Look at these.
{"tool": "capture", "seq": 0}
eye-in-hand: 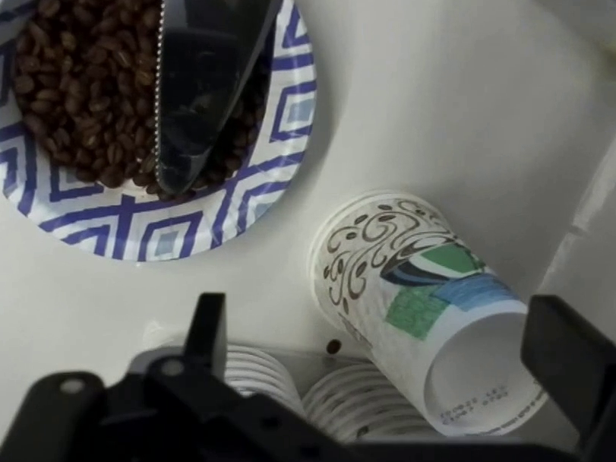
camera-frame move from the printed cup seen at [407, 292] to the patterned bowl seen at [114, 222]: 13.1 cm to the left, 3.1 cm up and 2.9 cm forward
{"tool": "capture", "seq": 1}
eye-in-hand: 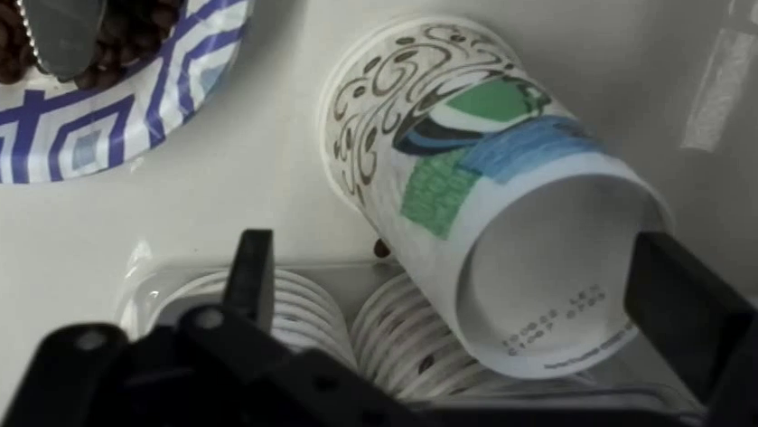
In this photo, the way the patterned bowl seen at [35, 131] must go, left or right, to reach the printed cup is right.
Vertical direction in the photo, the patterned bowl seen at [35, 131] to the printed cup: down.
